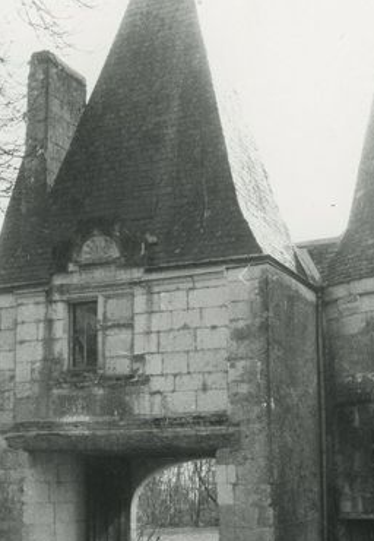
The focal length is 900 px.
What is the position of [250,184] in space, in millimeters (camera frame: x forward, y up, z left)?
(14720, 1395, -1038)

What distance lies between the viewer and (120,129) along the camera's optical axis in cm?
1541

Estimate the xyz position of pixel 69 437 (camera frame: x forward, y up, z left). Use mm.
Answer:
(13246, -2480, 1744)

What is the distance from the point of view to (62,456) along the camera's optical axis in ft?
46.8

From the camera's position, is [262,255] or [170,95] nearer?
[262,255]

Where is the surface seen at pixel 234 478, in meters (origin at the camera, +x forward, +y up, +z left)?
(12.24, -2.86, -0.65)

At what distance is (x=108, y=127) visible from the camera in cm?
1555

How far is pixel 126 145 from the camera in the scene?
15.1m

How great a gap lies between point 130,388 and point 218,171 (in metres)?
3.62

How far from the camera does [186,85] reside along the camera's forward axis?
1540 cm

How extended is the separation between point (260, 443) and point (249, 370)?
1.02 meters

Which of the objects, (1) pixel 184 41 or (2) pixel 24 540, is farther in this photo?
(1) pixel 184 41

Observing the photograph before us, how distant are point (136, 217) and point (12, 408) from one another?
3562 mm

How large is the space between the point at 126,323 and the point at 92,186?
269 centimetres

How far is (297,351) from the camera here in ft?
45.7

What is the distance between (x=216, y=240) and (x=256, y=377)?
2139mm

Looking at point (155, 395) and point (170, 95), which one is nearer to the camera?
point (155, 395)

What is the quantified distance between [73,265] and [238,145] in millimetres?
3555

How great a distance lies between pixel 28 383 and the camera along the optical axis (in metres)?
13.9

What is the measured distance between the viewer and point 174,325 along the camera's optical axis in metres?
13.1

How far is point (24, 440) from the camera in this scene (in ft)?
44.4
